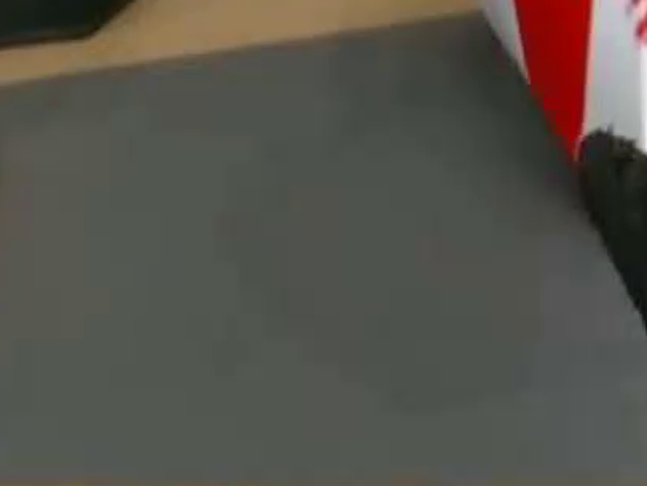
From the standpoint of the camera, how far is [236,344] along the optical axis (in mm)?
326

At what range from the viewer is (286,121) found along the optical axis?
49.3 centimetres

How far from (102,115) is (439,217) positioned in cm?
27.3

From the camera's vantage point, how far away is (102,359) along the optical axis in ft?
1.071

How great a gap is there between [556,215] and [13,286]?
0.263 metres

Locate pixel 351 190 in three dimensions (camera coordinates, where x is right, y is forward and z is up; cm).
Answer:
(1.3, 41.3, 2.1)

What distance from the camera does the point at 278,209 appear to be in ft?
1.338

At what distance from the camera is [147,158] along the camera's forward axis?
0.478 m

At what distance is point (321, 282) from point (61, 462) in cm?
12.8

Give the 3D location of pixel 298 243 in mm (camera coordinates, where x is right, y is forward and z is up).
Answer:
(-13, 381, 1)

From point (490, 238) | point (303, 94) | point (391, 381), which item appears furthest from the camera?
point (303, 94)

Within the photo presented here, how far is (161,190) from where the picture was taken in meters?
0.440

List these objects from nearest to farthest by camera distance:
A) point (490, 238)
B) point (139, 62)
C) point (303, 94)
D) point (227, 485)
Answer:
point (227, 485)
point (490, 238)
point (303, 94)
point (139, 62)

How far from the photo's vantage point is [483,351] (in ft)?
1.014

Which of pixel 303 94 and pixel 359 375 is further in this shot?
pixel 303 94

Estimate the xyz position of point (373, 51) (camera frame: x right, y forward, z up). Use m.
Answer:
(0.035, 0.567, 0.105)

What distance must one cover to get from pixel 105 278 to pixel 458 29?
313 millimetres

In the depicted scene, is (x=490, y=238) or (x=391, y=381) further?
(x=490, y=238)

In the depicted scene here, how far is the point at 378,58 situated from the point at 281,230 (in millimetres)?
197

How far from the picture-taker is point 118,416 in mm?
300

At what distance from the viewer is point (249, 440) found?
28.4 centimetres

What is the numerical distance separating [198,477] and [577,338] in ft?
0.479

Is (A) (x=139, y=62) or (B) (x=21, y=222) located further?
(A) (x=139, y=62)
